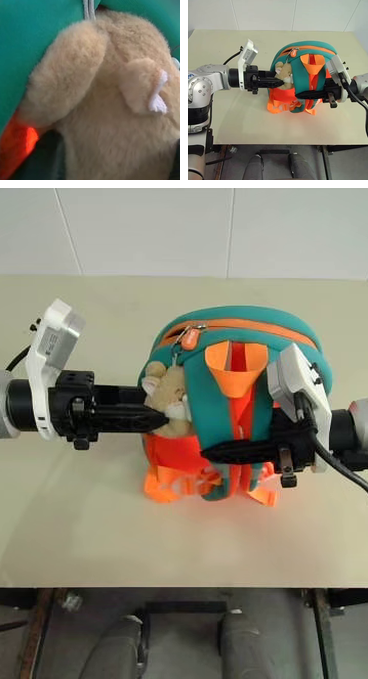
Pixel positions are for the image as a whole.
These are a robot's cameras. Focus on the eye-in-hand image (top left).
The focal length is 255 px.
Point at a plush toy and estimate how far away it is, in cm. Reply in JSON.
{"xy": [111, 136], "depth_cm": 8.6}
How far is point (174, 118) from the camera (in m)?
0.089
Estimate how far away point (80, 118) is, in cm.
8.7
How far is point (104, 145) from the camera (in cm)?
8.7
